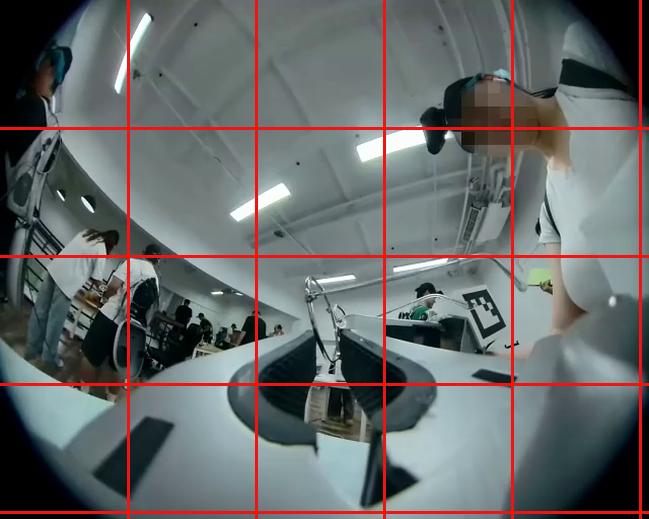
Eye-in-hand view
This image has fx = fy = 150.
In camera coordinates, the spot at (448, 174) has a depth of 1.94m.
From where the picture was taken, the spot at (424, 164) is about 1.99m away.
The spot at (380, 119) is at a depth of 1.63m.
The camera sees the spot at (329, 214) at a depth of 2.99m.
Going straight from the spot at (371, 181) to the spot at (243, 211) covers 2.10m.
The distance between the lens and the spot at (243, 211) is 2.08m.
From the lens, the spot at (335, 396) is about 2.36m away.
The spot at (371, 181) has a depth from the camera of 2.39m.
